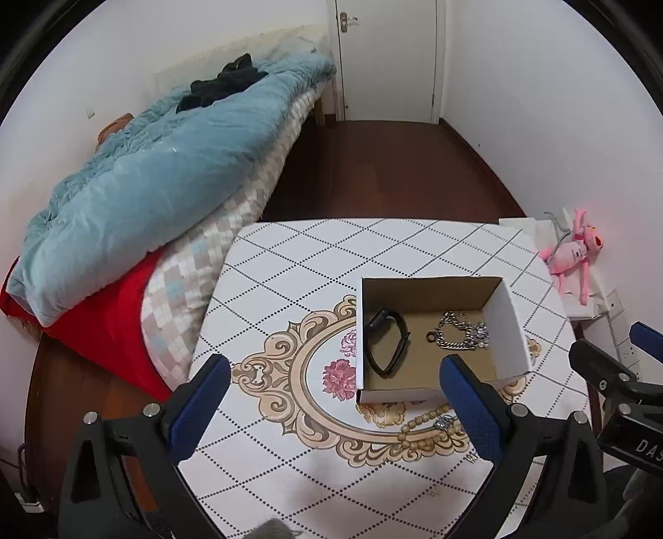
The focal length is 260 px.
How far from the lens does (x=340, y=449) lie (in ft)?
0.734

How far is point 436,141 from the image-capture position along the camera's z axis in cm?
163.1

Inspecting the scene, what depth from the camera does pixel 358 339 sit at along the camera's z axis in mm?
224

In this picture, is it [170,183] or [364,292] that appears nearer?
[364,292]

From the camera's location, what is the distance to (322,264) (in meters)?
0.372

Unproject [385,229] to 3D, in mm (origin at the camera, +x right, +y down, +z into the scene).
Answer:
(85, -86, 409)

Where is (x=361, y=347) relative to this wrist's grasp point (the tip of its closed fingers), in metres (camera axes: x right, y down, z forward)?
(0.025, 0.023, 0.089)

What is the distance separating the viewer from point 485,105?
107.1 cm

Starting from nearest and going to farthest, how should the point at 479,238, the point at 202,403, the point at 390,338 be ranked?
the point at 202,403, the point at 390,338, the point at 479,238

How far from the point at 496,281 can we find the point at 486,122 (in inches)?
59.56

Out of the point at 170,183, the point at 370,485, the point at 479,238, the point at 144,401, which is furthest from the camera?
the point at 144,401

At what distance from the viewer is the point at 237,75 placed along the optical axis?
3.187 feet

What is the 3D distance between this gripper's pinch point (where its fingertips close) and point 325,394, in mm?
159

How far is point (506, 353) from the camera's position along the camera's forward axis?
0.771ft

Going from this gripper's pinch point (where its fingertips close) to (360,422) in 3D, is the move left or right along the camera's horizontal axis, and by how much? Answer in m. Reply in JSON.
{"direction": "right", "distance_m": 0.028}

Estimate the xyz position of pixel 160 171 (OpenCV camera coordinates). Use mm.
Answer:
(-294, -186, 329)

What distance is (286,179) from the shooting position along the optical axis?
134.5 centimetres

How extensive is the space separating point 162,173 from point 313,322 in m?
0.354

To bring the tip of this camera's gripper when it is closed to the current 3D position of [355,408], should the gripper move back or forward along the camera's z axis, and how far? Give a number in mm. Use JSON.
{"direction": "forward", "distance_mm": 120}

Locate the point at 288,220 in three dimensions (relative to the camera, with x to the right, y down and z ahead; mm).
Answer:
(-209, -280, 1131)

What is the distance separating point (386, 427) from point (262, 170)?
59.5 cm

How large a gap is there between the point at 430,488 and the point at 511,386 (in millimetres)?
156

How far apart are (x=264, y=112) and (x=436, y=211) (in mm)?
891

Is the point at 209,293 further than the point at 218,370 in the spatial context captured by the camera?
Yes

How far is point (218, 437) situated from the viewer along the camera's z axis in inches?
9.08

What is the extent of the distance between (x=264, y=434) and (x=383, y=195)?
1189mm

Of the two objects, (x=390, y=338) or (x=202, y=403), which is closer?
(x=202, y=403)
